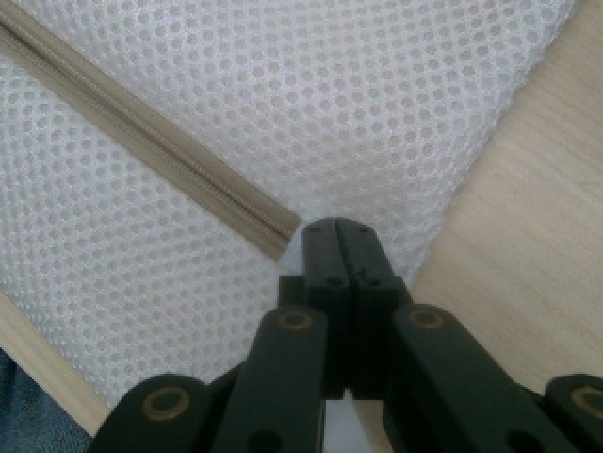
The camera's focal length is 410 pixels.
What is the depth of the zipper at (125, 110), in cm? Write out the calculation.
Real size ≈ 1.3 cm
Edge pixels: (109, 132), (136, 96)
Size in pixels = √((136 − 109)² + (132 − 96)²) = 45 px
Depth = focal length × real size / size in pixels = 410 × 1.3 / 45 = 11.8 cm
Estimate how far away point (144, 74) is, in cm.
11.3
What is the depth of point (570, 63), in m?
0.10
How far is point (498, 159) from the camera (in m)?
0.10
